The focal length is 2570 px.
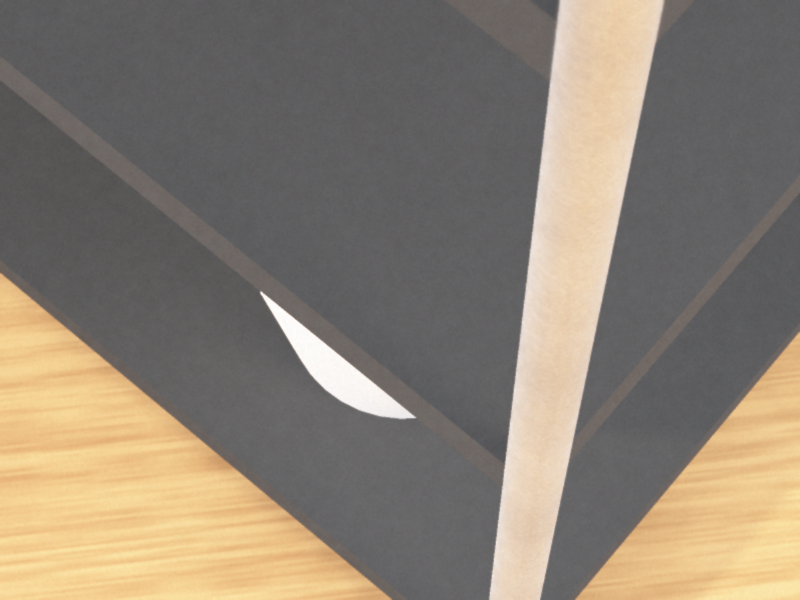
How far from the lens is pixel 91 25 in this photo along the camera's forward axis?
0.468 m

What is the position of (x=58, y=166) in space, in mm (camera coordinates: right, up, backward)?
(-87, 34, -652)

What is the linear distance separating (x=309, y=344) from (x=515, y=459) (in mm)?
167

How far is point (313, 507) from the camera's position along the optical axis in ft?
2.044

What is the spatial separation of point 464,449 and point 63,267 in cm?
21.6

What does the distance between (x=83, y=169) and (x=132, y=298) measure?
3.7cm

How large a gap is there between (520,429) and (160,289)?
0.261 meters

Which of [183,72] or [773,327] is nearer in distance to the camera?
[183,72]

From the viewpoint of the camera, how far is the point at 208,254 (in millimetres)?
644

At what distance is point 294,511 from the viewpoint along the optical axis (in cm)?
63.0

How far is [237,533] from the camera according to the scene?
2.091 ft

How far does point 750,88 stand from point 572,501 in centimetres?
18.3

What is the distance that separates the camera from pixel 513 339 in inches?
17.64

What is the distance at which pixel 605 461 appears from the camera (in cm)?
62.6

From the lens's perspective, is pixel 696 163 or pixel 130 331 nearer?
pixel 696 163

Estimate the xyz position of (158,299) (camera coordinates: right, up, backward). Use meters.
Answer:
(-0.060, 0.000, -0.640)

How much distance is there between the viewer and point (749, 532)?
636 mm

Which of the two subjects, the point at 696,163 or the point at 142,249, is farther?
the point at 142,249

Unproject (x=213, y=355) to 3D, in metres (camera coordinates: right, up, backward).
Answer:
(-0.046, -0.014, -0.636)

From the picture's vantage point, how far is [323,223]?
1.493ft

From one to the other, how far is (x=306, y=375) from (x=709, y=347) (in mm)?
100
